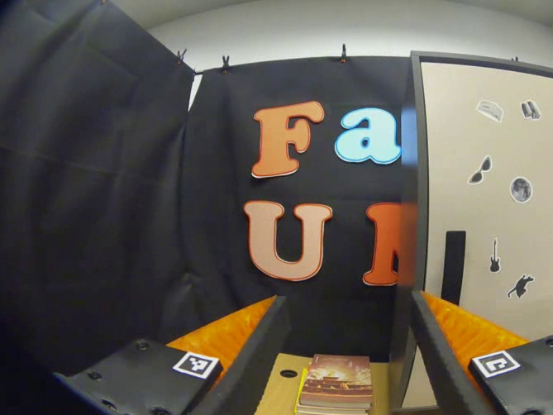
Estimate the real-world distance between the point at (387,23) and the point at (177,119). 149cm
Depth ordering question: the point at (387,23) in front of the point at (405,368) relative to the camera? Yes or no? no
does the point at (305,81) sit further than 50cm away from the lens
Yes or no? yes
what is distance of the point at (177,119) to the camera 105cm
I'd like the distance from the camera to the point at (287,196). 96cm
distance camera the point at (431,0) 110cm
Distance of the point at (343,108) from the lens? 90cm
